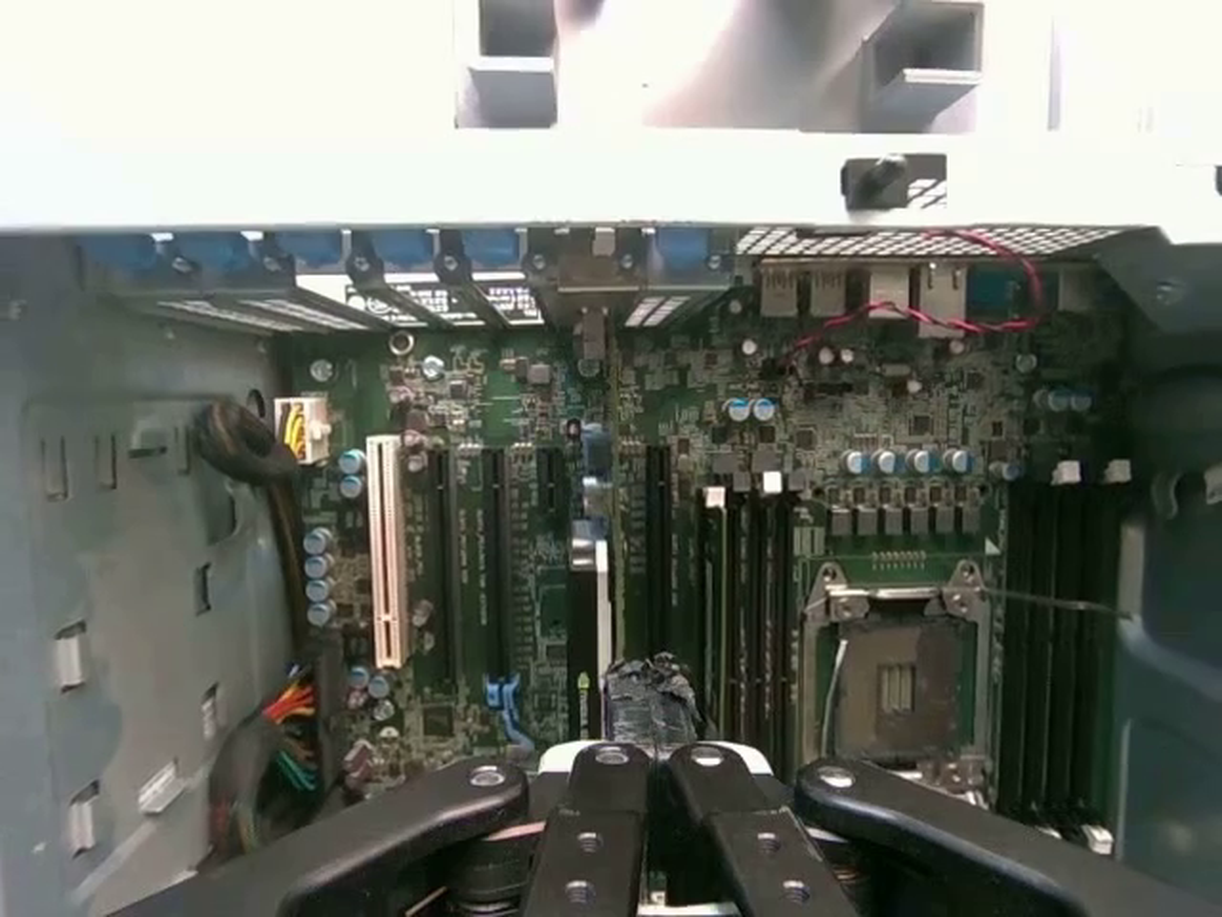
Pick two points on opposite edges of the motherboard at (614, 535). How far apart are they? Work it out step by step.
Actual size ≈ 28.4 cm
Endpoints: (307, 536), (1038, 534)
Apparent size = √((1038 - 307)² + (536 - 534)²) = 731 px
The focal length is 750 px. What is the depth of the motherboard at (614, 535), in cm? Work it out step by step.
Depth = focal length · actual size / apparent size = 750 · 28.4 / 731 = 29.1 cm
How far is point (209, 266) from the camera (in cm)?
16.8
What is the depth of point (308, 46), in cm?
28.5
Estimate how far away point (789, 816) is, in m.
0.092
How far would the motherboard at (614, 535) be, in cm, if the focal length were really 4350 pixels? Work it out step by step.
Depth = focal length · actual size / apparent size = 4350 · 28.4 / 731 = 169.0 cm
